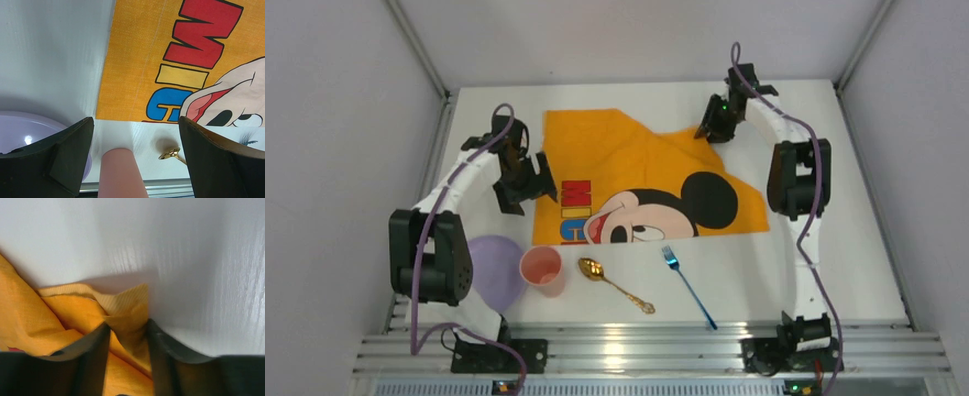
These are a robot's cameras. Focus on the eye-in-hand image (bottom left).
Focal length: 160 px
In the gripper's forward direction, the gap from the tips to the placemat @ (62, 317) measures 1.4 inches.
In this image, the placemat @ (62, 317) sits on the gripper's left.
